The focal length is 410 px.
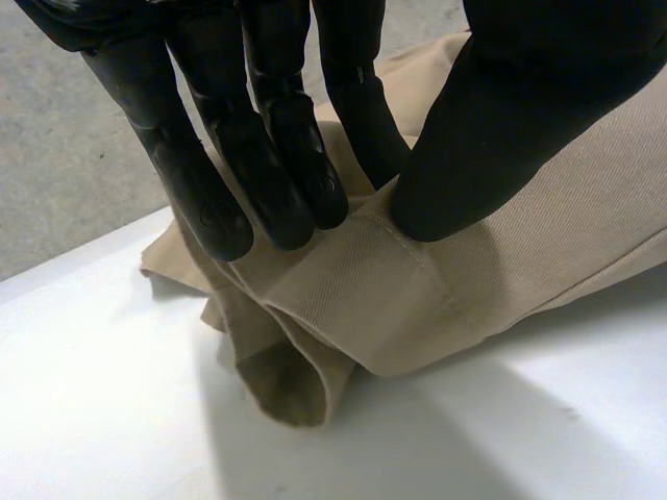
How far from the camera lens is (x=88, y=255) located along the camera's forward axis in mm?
504

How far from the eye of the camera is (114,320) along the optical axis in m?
0.28

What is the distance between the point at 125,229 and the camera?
0.57 m

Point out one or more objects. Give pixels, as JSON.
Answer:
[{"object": "tan hem", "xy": [353, 301]}]

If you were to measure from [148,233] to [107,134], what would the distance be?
17.9cm

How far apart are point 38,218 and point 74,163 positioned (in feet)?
0.30

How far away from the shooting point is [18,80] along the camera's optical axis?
1.673ft

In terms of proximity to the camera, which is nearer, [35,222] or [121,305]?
[121,305]

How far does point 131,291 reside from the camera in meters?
0.32

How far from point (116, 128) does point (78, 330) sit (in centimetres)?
38.1

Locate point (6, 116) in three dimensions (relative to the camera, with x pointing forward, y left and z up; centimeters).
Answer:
(51.4, 41.6, 17.4)

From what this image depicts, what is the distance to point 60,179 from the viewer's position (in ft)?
1.82

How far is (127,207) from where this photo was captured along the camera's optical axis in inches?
23.52

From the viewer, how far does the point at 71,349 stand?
0.860 feet

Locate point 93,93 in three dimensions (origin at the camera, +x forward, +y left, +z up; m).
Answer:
(0.543, 0.323, 0.215)

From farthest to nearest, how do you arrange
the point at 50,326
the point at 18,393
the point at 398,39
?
the point at 398,39 > the point at 50,326 > the point at 18,393

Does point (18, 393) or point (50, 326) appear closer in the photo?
point (18, 393)

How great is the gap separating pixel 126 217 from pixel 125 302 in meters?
0.34
